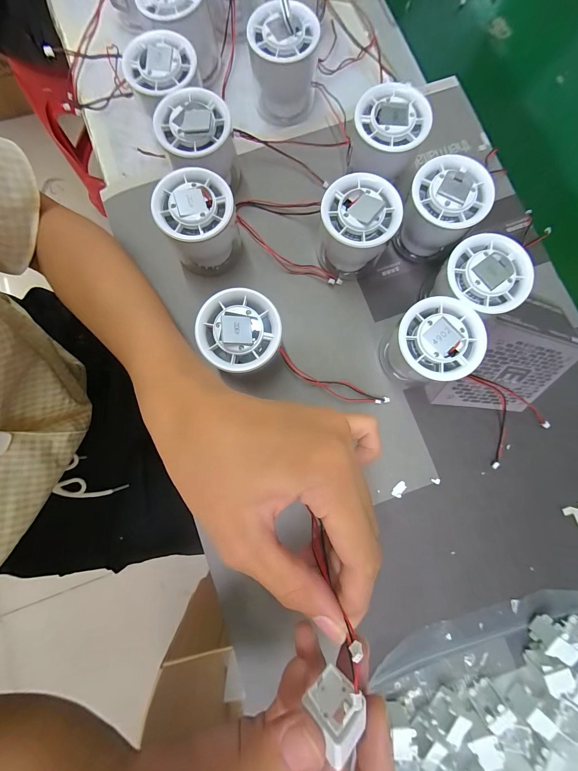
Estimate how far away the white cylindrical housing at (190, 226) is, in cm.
22.6
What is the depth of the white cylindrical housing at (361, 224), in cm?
22.6
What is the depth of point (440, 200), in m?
0.200
